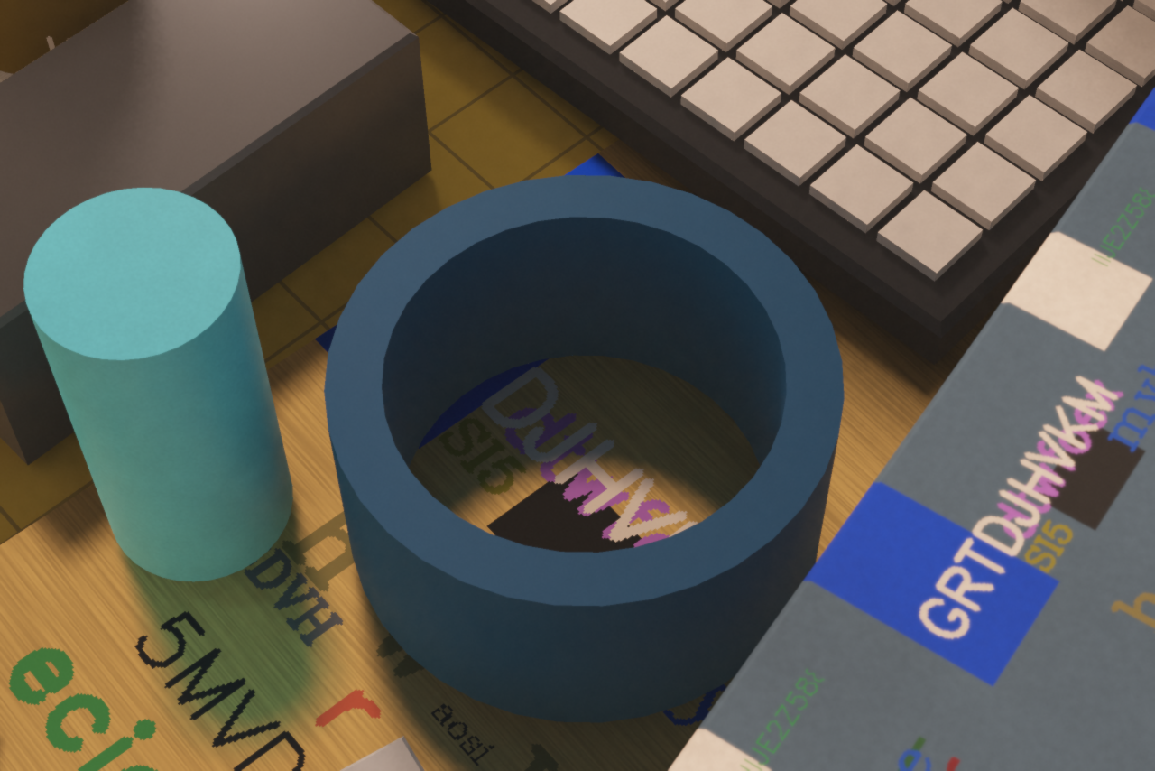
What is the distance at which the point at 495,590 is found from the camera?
369mm

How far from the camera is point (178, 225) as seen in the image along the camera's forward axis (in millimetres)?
376

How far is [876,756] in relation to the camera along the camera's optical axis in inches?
7.41

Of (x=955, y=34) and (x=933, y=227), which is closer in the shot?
(x=933, y=227)

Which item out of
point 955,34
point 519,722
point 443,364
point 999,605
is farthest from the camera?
point 955,34

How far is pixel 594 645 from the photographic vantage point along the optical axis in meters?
0.380

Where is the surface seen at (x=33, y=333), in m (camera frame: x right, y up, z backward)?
(-0.108, 0.010, -0.416)

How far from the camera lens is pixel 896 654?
0.636 feet

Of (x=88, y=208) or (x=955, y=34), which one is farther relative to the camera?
(x=955, y=34)

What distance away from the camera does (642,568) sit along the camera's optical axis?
14.63 inches

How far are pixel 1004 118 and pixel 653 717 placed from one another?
0.161 meters

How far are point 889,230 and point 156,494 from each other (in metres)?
0.166

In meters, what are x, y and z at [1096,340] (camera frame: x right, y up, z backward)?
(0.053, 0.005, -0.213)

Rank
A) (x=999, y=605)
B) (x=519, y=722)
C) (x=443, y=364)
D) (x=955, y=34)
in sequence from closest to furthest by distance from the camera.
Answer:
(x=999, y=605)
(x=519, y=722)
(x=443, y=364)
(x=955, y=34)

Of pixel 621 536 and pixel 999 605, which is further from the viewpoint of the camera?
pixel 621 536

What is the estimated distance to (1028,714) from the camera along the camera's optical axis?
0.624 feet

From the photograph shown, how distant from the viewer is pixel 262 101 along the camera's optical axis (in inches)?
17.26

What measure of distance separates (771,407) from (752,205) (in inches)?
2.54

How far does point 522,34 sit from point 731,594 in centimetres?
16.8

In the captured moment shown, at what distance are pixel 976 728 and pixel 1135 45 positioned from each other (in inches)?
12.82

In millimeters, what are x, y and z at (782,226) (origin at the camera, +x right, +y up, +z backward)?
(45, 35, -460)

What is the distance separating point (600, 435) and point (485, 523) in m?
0.032

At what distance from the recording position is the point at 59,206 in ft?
1.388
